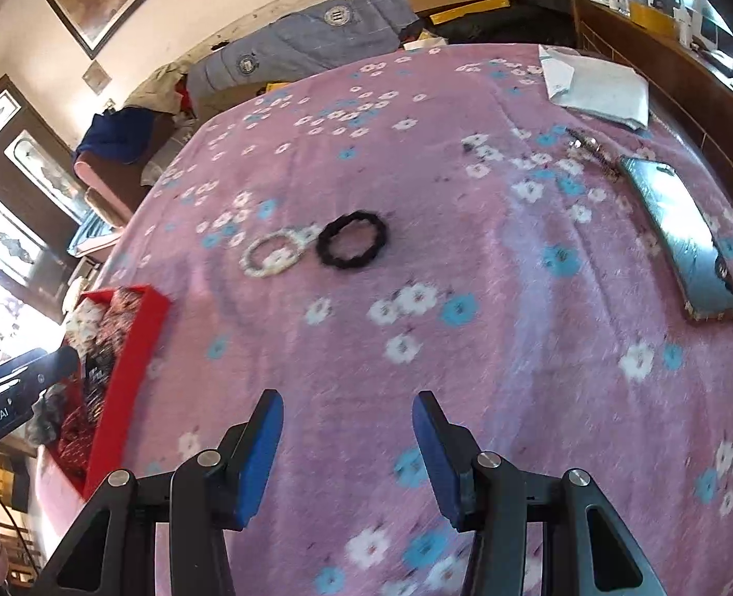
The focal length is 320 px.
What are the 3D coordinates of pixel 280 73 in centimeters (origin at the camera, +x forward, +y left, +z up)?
(130.1, 41.8, 116.0)

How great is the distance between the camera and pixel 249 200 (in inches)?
13.32

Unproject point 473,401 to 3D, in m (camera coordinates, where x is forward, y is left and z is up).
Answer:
(0.163, -0.060, -0.056)

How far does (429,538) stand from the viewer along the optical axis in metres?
0.13

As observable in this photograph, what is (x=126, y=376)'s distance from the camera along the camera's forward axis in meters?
0.23

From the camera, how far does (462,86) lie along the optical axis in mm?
338

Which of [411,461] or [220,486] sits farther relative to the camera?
[411,461]

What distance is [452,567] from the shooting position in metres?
0.12

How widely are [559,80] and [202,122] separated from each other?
1874mm

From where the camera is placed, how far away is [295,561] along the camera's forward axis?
13.8cm

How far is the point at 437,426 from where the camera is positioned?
0.09 m

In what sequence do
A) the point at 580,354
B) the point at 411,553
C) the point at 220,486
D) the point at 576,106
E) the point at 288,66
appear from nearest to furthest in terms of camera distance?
the point at 220,486, the point at 411,553, the point at 580,354, the point at 576,106, the point at 288,66

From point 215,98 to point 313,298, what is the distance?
1877 millimetres

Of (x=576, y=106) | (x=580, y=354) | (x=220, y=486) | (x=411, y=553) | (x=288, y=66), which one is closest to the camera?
(x=220, y=486)

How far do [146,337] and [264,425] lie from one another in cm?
25.4

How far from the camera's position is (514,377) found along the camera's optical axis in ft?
0.53

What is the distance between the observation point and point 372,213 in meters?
0.25

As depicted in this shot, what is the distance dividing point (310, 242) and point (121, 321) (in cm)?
22.2

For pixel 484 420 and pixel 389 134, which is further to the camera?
pixel 389 134

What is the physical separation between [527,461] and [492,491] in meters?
0.10

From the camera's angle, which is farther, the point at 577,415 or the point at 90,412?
the point at 90,412

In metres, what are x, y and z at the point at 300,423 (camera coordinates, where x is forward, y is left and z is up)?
(0.187, 0.041, -0.079)

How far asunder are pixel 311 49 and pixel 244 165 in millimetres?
1305
